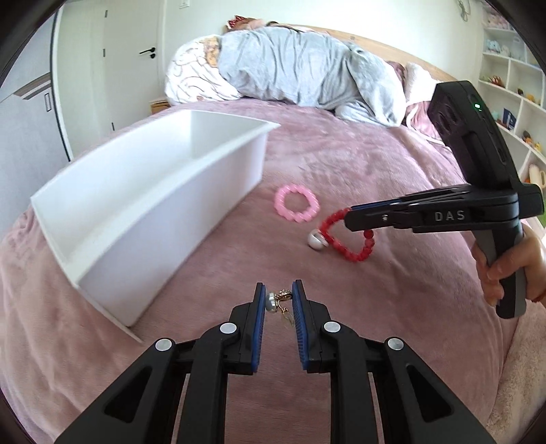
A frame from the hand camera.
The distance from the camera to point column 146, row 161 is 26.1 centimetres.
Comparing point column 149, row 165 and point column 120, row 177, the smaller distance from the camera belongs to point column 120, row 177.
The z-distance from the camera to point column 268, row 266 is 20.8 centimetres.
